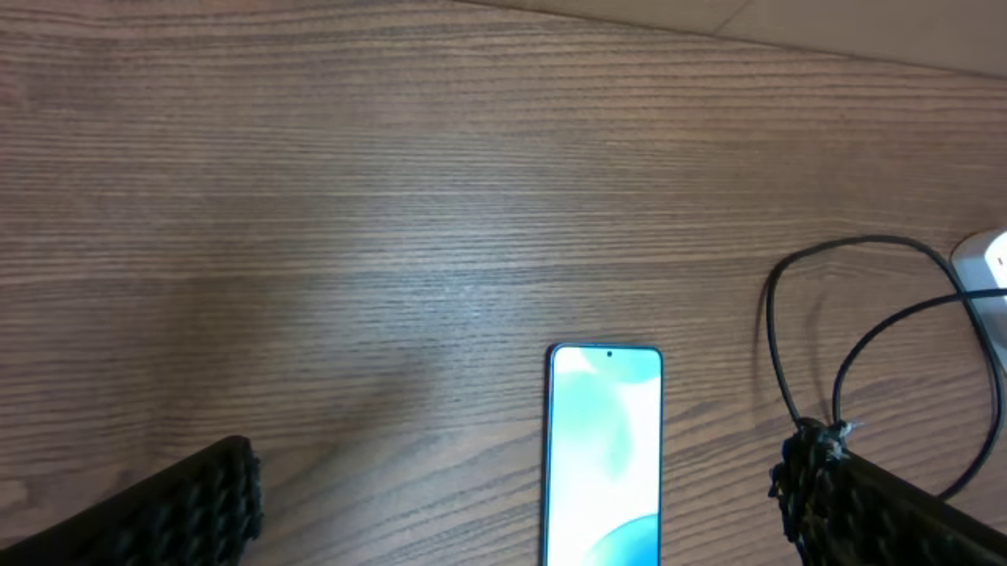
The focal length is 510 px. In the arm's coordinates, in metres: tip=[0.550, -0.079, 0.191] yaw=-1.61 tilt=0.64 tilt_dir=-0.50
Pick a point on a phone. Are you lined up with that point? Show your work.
Phone: pixel (606, 376)
Spot straight below the gripper: (392, 381)
Error right in the image ~ 0.126 m
Error up in the image ~ 0.002 m
Image right, in the arm's axes = (cos(yaw), sin(yaw)) = (cos(-1.61), sin(-1.61)) = (-0.039, -0.999)
Image up, in the arm's axes = (-sin(yaw), cos(yaw)) = (0.999, -0.039)
Move = error right * image right + error up * image up = 0.126 * (-0.039, -0.999) + 0.002 * (0.999, -0.039) = (-0.003, -0.126) m
Target = tip + move = (0.550, -0.079) + (-0.003, -0.126) = (0.547, -0.205) m
Distance to move = sqrt((-0.003)**2 + (-0.126)**2) = 0.126 m
Lined up (within 0.02 m)? 0.126 >= 0.02, so no
